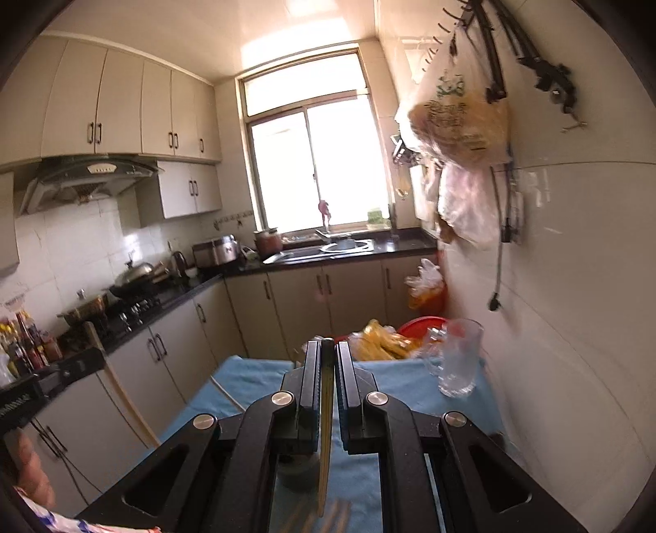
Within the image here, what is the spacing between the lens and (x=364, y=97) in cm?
166.8

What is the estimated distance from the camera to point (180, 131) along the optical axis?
139.6cm

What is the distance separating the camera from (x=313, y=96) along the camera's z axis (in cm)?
174.8

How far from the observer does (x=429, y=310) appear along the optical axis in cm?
126.3

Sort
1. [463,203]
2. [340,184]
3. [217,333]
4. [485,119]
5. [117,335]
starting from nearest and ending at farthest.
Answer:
[485,119] < [463,203] < [117,335] < [217,333] < [340,184]

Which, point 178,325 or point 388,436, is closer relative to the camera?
point 388,436

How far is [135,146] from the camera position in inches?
40.12

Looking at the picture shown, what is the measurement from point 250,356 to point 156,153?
1674mm

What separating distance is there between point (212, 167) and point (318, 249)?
1.273 metres

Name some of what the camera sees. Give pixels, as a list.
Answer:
- chopstick [327, 402]
- clear glass mug [457, 361]
- tiled wall [574, 328]

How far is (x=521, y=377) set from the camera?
1.445ft

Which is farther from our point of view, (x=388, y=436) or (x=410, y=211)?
(x=410, y=211)

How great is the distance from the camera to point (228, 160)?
195.7cm

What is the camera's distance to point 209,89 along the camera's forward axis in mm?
1654

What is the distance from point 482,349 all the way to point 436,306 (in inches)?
21.28

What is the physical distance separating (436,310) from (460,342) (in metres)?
0.934

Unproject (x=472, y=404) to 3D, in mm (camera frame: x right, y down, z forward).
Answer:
(302, 246, 403)

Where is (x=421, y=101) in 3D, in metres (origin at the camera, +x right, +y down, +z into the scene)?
(0.207, -0.387, 0.401)
